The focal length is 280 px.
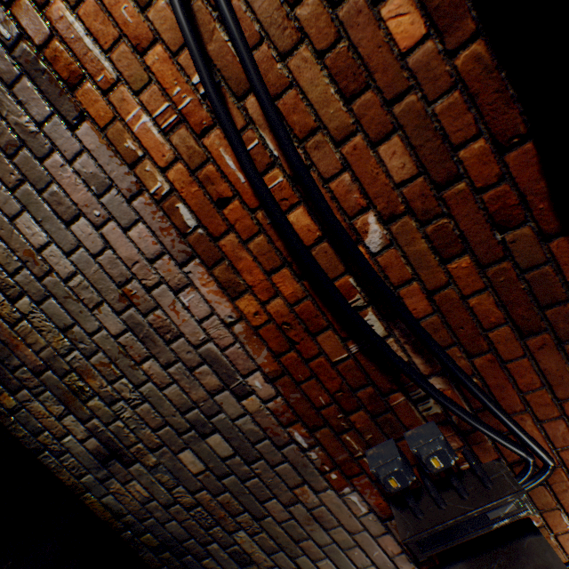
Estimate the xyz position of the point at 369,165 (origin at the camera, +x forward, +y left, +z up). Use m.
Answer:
(0.96, -0.29, 0.40)

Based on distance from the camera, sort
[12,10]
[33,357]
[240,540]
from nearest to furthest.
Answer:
[12,10], [33,357], [240,540]

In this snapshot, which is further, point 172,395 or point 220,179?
point 172,395

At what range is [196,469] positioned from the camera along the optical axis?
1.43 metres

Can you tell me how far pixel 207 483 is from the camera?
1.44 metres

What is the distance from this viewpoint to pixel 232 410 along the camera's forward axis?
132 cm

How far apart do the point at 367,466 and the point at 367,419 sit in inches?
10.5

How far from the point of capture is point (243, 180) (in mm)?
1035

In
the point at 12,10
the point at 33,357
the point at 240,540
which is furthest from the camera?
the point at 240,540

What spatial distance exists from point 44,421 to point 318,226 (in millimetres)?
1636

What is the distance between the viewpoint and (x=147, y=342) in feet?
4.13

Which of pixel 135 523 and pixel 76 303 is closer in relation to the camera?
pixel 76 303

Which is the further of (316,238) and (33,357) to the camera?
(33,357)

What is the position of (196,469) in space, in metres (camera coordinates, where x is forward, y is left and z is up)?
(1.43, 0.44, -0.93)

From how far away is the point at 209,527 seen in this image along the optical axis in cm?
152

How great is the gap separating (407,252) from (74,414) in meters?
1.69

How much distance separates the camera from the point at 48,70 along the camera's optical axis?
1004 millimetres

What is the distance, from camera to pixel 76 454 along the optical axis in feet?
4.77

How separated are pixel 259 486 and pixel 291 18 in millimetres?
1908

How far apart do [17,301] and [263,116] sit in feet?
4.32

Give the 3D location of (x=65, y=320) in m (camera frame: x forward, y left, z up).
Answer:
(1.26, 0.97, -0.16)

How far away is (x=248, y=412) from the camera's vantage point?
131cm

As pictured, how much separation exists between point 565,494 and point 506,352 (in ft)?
2.54
